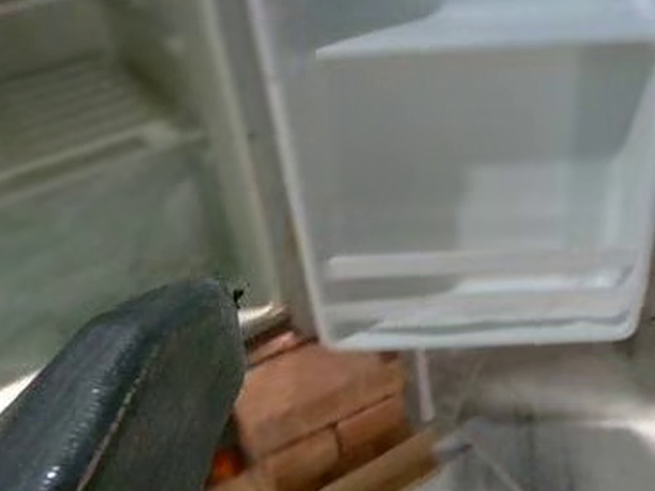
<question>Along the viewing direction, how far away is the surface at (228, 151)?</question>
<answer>Its depth is about 84.8 centimetres.</answer>
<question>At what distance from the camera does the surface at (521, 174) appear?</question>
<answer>Somewhere near 75.8 centimetres.</answer>
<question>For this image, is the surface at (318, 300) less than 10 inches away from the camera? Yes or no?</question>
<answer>No.</answer>
